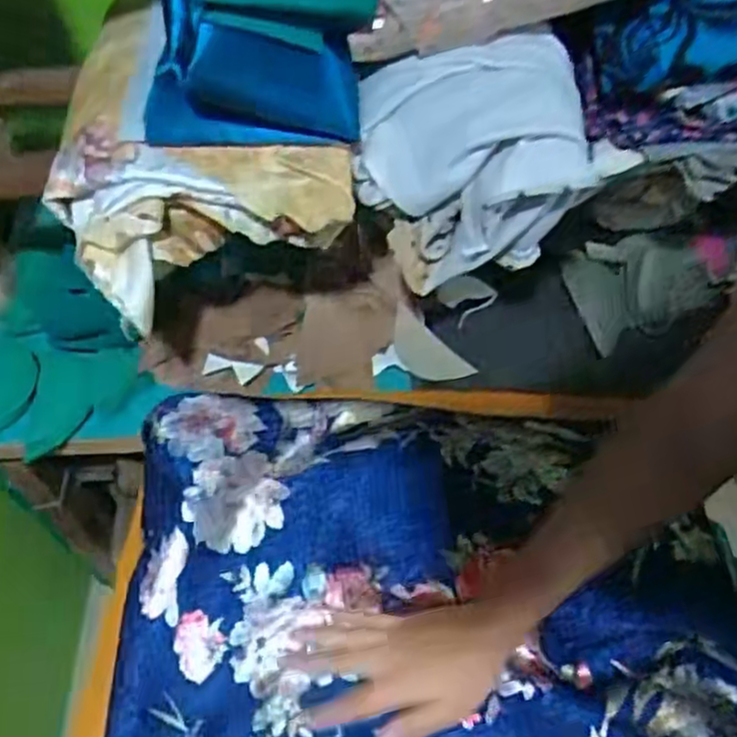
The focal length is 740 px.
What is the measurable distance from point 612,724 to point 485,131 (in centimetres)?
42.5

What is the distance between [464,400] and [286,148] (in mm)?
268

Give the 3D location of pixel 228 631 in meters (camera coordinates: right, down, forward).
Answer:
(-0.105, 0.196, 0.549)

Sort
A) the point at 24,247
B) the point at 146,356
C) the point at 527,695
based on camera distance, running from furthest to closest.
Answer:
1. the point at 24,247
2. the point at 146,356
3. the point at 527,695

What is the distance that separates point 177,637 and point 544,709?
26.5cm

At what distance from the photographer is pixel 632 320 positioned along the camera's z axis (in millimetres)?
837

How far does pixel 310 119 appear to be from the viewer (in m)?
0.604

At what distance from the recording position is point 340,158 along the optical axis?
1.972ft

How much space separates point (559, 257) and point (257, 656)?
23.65 inches

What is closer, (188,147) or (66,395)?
(188,147)

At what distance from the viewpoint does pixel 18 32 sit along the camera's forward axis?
2.984 feet

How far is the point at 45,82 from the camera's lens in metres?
0.801

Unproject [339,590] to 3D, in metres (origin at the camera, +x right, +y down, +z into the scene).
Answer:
(-0.023, 0.171, 0.568)

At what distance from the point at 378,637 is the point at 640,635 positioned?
185 millimetres

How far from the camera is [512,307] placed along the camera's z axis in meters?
0.873

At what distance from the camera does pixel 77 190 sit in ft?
1.892

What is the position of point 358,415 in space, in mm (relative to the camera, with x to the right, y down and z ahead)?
(-9, 40, 619)

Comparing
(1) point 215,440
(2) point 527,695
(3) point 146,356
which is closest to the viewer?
(2) point 527,695

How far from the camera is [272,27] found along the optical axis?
544mm

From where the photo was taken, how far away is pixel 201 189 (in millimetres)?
581

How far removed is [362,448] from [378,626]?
0.445 ft

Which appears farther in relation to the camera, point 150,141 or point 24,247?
point 24,247
